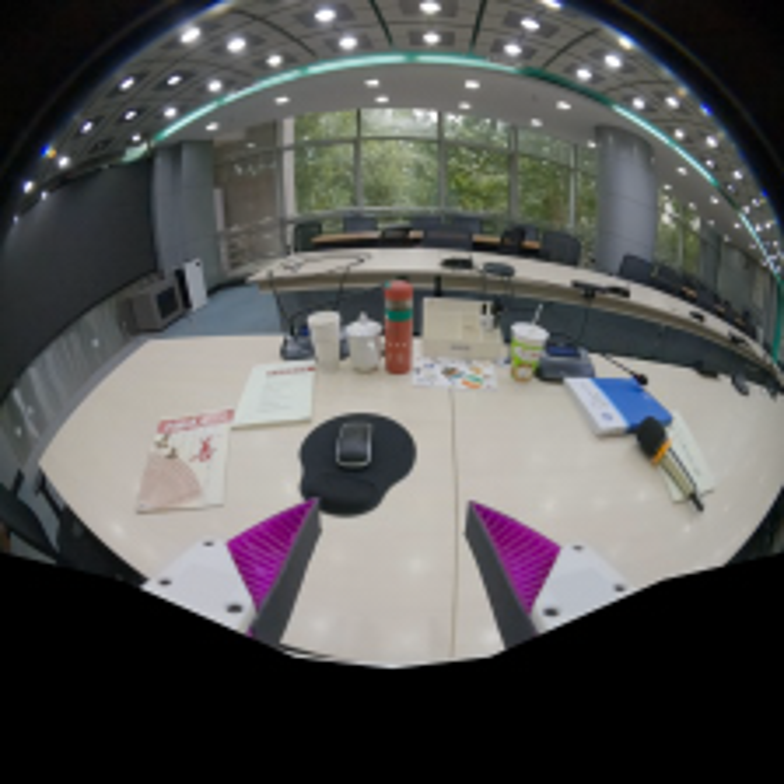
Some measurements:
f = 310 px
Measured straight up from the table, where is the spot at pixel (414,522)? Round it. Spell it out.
zero centimetres
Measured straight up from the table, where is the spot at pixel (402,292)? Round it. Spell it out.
twenty-one centimetres
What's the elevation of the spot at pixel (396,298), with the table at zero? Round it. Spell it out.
nineteen centimetres
